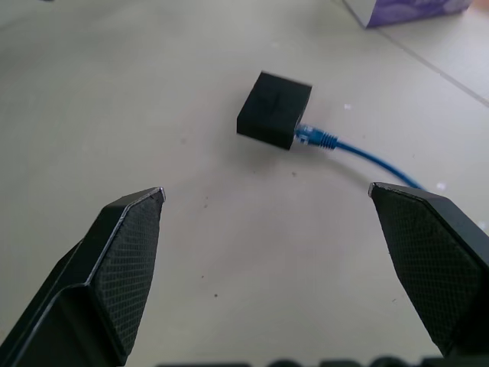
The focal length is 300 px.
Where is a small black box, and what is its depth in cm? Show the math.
Location: (270, 115)
Edges: (246, 100), (300, 118)
Span in pixels = sqrt((300 - 246)^2 + (118 - 100)^2) = 57 px
Actual span ≈ 4.3 cm
Distance = focal length * actual span / span in pixels = 300 * 4.3 / 57 = 22.6 cm
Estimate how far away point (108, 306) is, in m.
0.060
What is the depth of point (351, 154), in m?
0.226
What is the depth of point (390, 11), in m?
0.308
